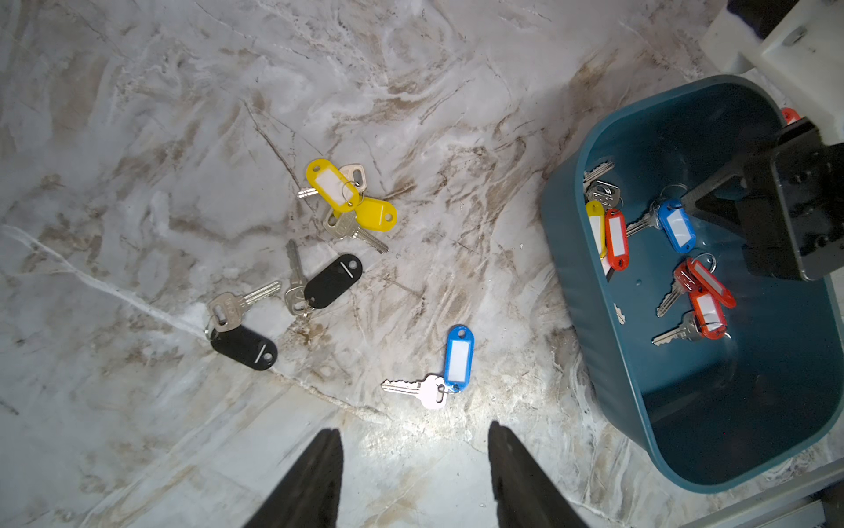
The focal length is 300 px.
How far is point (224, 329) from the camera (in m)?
0.215
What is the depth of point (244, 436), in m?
0.221
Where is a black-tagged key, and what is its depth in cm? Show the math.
Position in the image: (335, 279)
Edge pixels: (308, 301), (359, 259)
Size in the image = √((359 - 308)² + (301 - 259)²) = 66 px
Actual size ≈ 4.8 cm
Depth = focal length × actual size / size in the image = 300 × 4.8 / 66 = 21.8 cm
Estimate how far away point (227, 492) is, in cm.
21.9
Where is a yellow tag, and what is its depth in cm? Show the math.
Position in the image: (326, 178)
Edge pixels: (311, 162), (355, 208)
Size in the image = √((355 - 311)² + (208 - 162)²) = 64 px
Actual size ≈ 4.8 cm
Depth = focal length × actual size / size in the image = 300 × 4.8 / 64 = 22.5 cm
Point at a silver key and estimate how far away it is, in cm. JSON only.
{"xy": [429, 391], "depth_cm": 23.7}
